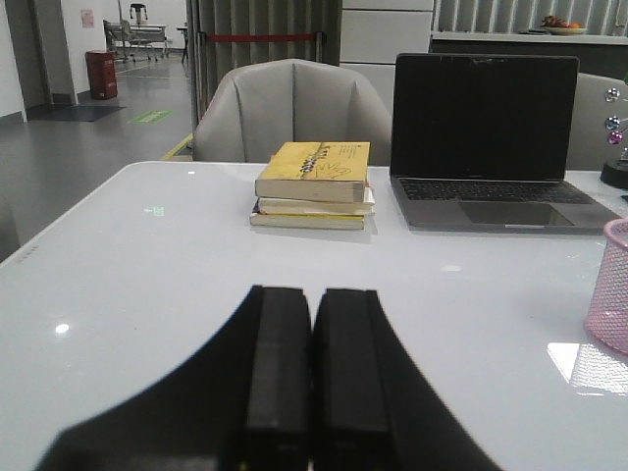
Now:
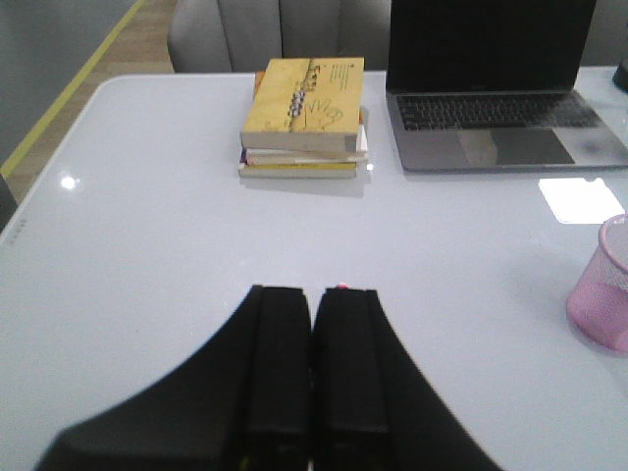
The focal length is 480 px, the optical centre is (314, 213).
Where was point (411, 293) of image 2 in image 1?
[422, 311]
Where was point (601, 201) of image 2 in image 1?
hidden
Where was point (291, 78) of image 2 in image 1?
[304, 152]
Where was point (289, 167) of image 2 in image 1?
[299, 216]
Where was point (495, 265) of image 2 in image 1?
[506, 294]
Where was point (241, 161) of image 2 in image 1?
[254, 211]
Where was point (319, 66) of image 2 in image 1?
[329, 146]
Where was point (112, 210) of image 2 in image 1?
[124, 243]
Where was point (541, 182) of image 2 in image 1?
[543, 239]
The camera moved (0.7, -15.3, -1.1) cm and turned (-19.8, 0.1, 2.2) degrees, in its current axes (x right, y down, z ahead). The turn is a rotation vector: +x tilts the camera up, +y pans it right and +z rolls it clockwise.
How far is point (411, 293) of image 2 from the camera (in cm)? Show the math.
Same point in image 1: (422, 311)
Lens distortion: small
Without the rotation = (422, 311) rotated by (19.8, -0.1, -2.2) degrees = (421, 139)
Parallax in y = 139 - 293 = -154 px
Pixels from centre = 139 - 213 = -74 px
Depth = (focal length * move down - pixels from centre * move ahead) / parallax = (480 * (-15.3) - (-74) * (-1.1)) / (-154) = (-7344 - 81.4) / (-154) = -7425.4 / (-154) = 48.2 cm
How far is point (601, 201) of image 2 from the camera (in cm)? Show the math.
Same point in image 1: hidden, so can't triangulate
Depth ≈ 58.3 cm
